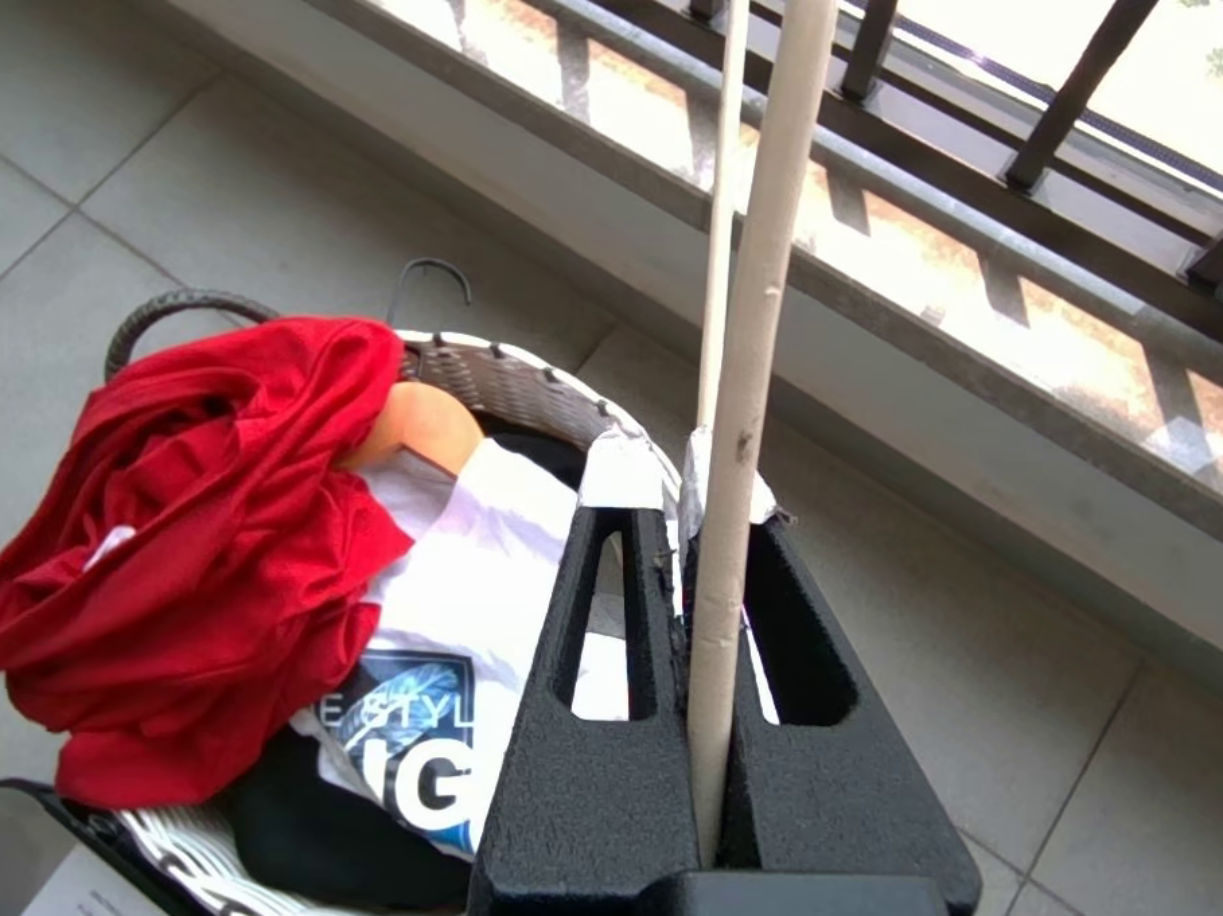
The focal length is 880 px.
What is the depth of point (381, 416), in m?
0.48
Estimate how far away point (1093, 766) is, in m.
0.76
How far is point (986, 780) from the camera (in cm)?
76.2
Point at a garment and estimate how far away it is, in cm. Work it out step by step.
Position in the image: (163, 650)
Opposite edges: (63, 729), (384, 327)
Size in pixels = √((384 - 63)² + (729 - 327)²) = 514 px
Physical size ≈ 26.6 cm
Depth = focal length · physical size / size in pixels = 880 · 26.6 / 514 = 45.5 cm
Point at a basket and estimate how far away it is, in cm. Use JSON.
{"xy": [491, 374], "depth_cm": 56.2}
